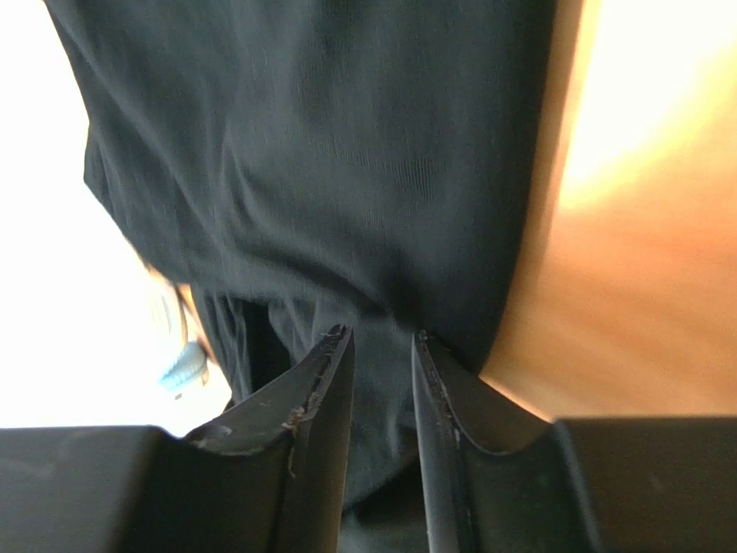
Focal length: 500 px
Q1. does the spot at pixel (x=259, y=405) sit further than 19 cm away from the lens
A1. no

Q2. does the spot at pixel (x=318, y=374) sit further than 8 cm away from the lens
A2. yes

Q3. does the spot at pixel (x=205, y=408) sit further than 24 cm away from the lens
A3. yes

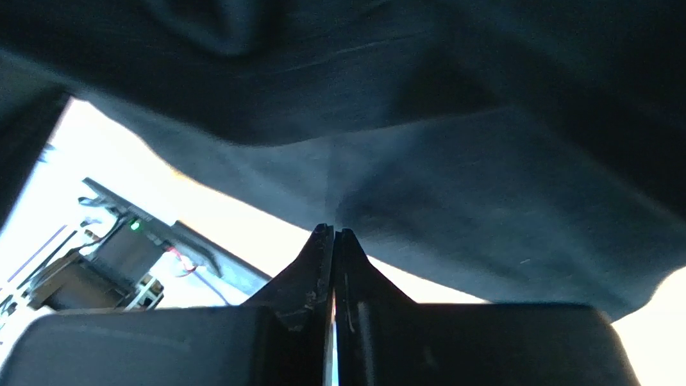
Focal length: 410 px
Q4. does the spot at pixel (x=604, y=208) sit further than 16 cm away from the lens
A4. no

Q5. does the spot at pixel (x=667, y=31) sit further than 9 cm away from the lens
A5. no

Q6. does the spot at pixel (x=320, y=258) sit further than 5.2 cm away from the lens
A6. yes

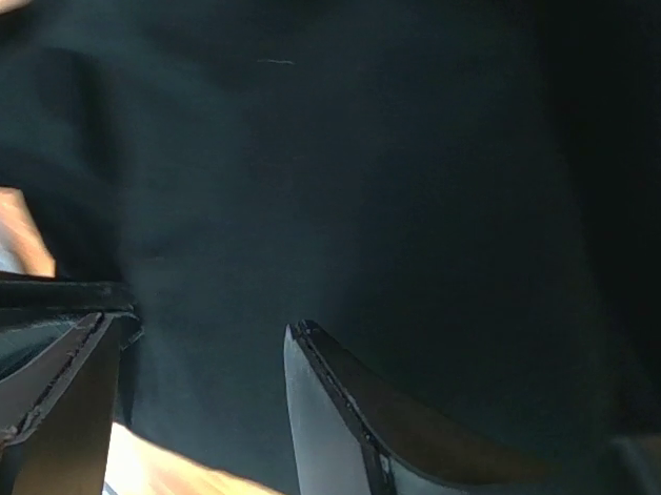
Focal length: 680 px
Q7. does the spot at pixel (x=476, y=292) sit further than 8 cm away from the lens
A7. yes

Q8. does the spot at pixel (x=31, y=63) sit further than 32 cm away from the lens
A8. no

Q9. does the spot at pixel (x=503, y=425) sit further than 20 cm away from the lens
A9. no

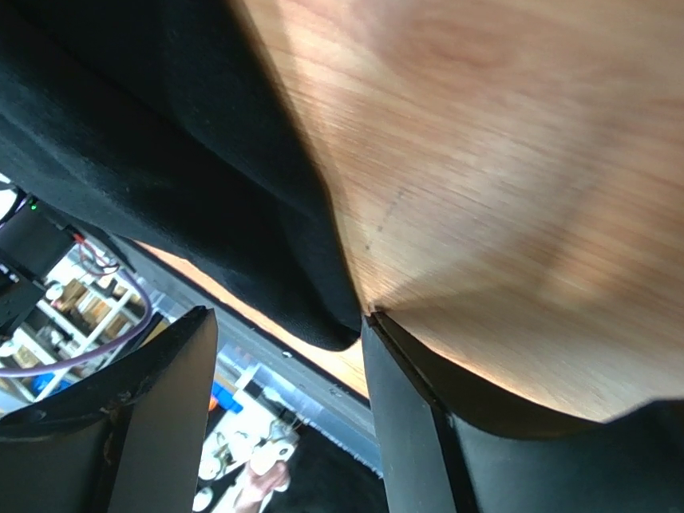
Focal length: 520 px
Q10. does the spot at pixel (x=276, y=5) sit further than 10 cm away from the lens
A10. no

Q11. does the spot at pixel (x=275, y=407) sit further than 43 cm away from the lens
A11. yes

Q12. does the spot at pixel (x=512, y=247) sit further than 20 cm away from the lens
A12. no

